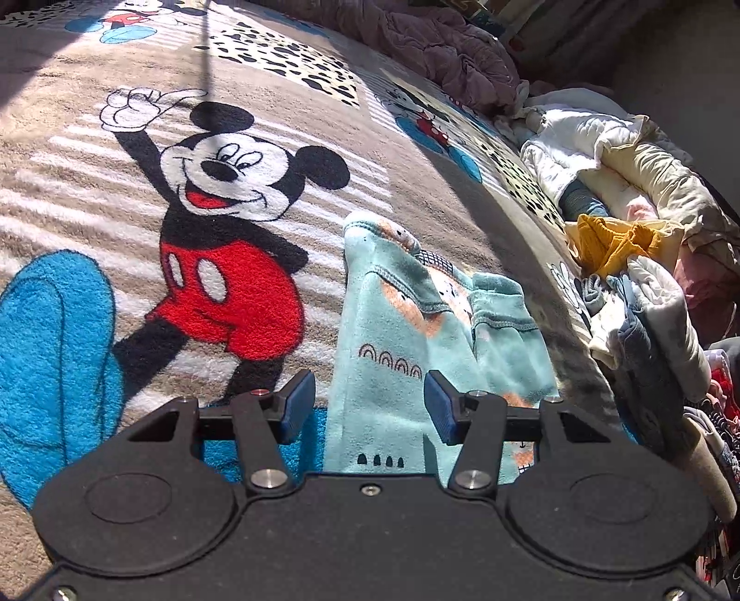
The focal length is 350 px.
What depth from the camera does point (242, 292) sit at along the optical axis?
0.177m

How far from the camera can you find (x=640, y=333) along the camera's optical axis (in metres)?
0.352

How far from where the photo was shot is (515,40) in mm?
1169

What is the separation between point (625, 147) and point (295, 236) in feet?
2.989

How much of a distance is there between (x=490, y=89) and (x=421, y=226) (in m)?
1.071

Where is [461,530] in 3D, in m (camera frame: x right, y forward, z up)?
(0.015, 0.047, -0.039)

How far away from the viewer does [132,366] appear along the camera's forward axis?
123 mm

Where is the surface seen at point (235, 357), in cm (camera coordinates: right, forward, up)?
(-6.5, 15.5, -2.9)

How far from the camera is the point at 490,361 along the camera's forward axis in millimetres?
224

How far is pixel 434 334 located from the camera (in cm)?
18.7

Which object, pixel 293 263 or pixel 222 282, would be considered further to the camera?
pixel 293 263

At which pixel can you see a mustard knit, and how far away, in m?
[610, 244], 0.508 m

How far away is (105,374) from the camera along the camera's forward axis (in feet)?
0.371

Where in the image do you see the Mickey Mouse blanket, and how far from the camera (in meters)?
(231, 222), 0.202 meters

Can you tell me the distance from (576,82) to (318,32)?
4.149 feet

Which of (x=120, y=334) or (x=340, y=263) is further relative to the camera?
(x=340, y=263)

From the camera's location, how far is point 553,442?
0.218 feet

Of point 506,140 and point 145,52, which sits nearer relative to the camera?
point 145,52

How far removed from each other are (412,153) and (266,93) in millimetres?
208
